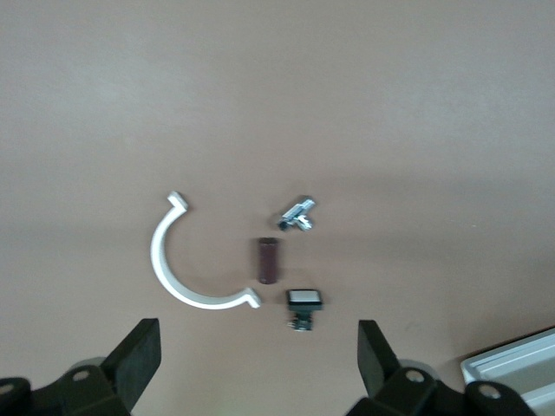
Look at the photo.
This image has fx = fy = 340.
**Can you tell how far the surface at (368, 172) is from the camera?
1: 10.2 inches
2: 18.6 inches**
2: 18.6 inches

**Estimate the distance from the camera to the surface at (351, 117).
1: 37.1 inches
2: 77.1 inches
3: 17.8 inches**
3: 17.8 inches

**Let me know the depth of the surface at (378, 27).
1: 16.8 inches
2: 7.5 inches
3: 11.2 inches**
1: 16.8 inches

